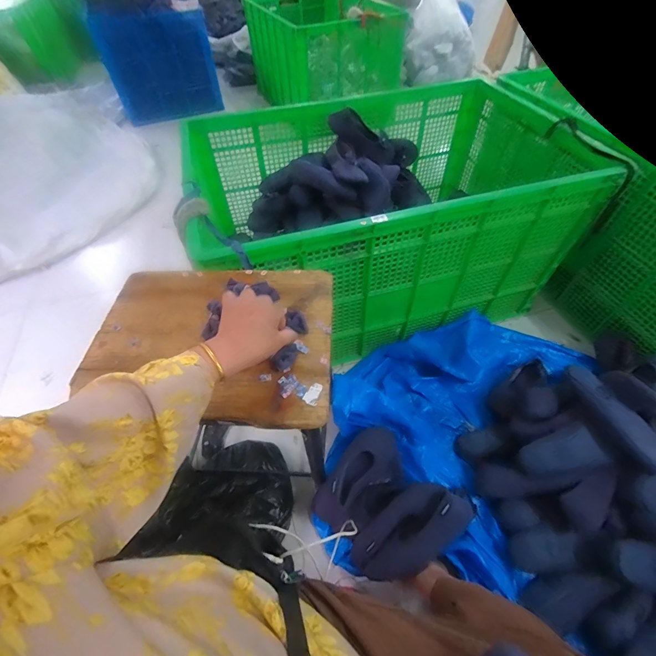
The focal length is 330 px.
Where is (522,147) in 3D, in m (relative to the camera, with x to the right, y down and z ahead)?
(0.660, -0.615, 1.135)

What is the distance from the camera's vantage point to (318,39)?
83.13 inches

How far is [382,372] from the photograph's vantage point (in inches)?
41.88

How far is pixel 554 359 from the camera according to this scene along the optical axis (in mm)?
1081

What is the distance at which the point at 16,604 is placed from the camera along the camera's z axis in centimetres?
14.8

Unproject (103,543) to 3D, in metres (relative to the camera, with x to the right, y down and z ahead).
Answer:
(-0.187, 0.180, 0.278)

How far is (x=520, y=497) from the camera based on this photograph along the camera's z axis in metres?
0.791

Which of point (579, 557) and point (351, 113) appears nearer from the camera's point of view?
point (579, 557)

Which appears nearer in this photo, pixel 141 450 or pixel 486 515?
pixel 141 450

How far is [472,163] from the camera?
52.95 inches

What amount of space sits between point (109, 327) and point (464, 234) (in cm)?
78.0

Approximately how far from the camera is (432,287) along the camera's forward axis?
3.116ft

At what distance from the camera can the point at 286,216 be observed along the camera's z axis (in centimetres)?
125.0

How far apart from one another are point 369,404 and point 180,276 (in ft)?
1.825

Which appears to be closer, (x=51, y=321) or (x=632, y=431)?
(x=632, y=431)

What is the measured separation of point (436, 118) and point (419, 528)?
1.329 metres

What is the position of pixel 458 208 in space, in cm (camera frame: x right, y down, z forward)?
(28.2, -25.9, 72.2)

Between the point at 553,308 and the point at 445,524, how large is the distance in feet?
3.062

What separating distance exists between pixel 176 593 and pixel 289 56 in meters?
2.495

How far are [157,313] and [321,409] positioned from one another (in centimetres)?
33.8

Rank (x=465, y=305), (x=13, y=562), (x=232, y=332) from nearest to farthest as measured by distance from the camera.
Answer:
(x=13, y=562) < (x=232, y=332) < (x=465, y=305)

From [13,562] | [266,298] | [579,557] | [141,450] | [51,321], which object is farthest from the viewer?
[51,321]

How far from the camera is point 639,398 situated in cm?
75.6
